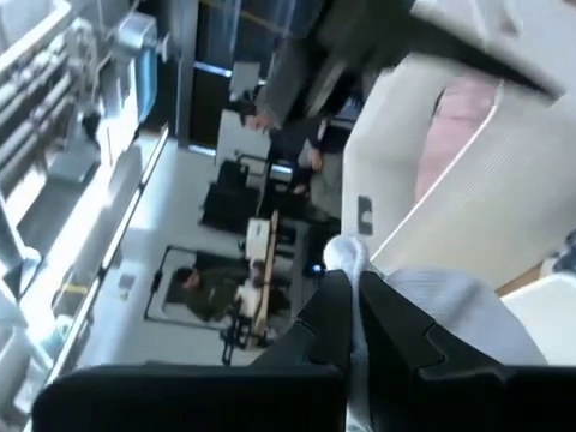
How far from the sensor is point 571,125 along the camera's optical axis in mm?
295

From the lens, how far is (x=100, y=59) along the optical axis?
290.8 cm

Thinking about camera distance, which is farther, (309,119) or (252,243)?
(252,243)

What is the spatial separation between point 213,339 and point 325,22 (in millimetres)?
3727

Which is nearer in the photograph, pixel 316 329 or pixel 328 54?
pixel 316 329

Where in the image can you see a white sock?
(438, 305)

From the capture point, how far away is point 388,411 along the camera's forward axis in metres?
0.068

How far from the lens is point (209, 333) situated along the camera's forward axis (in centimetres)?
361.8

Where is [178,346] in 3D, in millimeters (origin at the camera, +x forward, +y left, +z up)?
(3515, 972, -1161)

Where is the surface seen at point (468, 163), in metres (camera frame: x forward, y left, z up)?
(0.332, -0.160, 0.046)

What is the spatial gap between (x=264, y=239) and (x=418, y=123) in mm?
3337

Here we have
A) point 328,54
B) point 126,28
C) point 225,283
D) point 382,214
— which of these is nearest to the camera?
point 328,54

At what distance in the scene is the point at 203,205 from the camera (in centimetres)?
402.2

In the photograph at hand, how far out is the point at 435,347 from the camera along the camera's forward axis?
61mm

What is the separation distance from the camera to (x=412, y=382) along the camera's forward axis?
0.054 m

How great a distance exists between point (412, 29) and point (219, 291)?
12.377 ft

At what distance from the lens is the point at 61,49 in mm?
2545

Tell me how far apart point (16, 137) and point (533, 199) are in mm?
2705
